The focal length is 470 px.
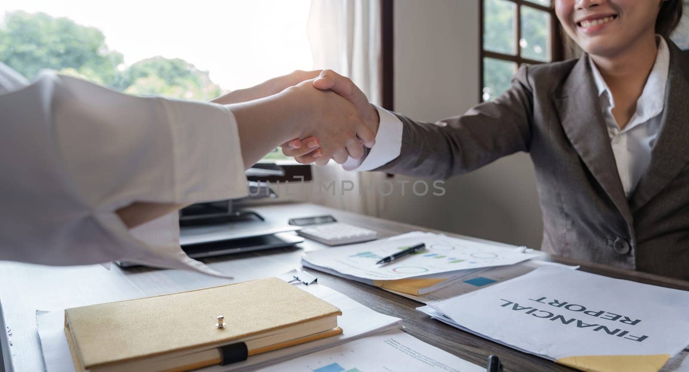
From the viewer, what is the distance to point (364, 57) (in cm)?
186

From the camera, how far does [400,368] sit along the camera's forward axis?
452mm

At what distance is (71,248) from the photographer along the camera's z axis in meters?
0.42

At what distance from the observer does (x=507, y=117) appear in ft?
3.99

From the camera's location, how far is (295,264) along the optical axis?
0.88 m

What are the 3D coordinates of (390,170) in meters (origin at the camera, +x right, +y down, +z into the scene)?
(0.11, -0.04, 1.09)

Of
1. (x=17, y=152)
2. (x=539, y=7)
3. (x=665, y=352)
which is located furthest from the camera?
(x=539, y=7)

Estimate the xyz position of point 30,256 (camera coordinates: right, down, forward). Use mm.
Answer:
(-280, 63, 417)

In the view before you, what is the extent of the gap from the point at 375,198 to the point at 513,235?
1.03m

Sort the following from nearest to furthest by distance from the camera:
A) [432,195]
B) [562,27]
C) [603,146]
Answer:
1. [603,146]
2. [562,27]
3. [432,195]

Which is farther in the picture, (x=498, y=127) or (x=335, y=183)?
(x=335, y=183)

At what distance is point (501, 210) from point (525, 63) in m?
0.90

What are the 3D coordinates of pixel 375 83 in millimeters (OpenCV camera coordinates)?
(128, -425, 1939)

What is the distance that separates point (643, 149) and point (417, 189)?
117cm

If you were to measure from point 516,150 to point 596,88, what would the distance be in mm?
242

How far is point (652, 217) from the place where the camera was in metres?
1.02

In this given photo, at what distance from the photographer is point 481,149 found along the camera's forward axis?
3.89 ft

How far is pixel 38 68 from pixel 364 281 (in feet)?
4.10

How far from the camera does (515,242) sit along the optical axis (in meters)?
2.61

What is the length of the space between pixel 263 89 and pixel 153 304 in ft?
1.54

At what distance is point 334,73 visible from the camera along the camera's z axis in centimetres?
83

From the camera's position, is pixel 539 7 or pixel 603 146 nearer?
pixel 603 146

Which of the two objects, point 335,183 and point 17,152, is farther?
point 335,183
